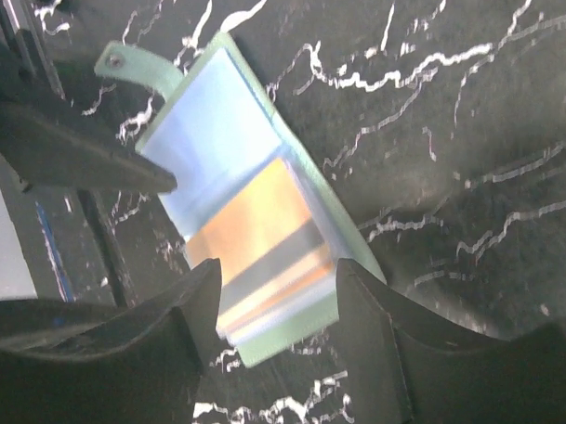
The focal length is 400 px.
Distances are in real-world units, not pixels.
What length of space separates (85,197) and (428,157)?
0.272 meters

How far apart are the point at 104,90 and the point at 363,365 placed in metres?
0.273

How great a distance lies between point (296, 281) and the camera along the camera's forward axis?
193mm

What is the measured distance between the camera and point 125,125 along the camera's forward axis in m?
0.280

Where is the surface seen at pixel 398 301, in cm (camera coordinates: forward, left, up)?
(9.8, -2.8, -2.2)

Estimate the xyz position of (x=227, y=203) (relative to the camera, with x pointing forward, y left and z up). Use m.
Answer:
(0.219, 0.030, 0.004)

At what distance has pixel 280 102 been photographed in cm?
20.5

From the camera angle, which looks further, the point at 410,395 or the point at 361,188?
the point at 361,188

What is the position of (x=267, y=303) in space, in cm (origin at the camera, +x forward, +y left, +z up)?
(20.5, 0.8, -4.7)

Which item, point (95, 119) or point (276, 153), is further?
point (95, 119)

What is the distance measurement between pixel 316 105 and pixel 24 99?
0.122 metres

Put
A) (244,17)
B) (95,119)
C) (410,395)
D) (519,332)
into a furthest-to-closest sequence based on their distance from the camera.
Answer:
(95,119), (244,17), (519,332), (410,395)

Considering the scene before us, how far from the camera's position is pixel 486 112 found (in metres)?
0.152

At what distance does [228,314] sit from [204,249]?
39mm

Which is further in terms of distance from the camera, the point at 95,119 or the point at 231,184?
the point at 95,119

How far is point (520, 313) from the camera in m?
0.153

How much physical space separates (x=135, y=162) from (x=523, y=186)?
0.165 m

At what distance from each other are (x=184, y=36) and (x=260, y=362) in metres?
0.196

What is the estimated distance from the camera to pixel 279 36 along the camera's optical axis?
0.657 ft

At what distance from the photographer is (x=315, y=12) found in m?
0.188

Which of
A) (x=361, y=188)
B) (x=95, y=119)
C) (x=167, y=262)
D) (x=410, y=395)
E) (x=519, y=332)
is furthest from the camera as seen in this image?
(x=95, y=119)

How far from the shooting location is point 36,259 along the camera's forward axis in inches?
15.00

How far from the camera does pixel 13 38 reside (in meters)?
0.354
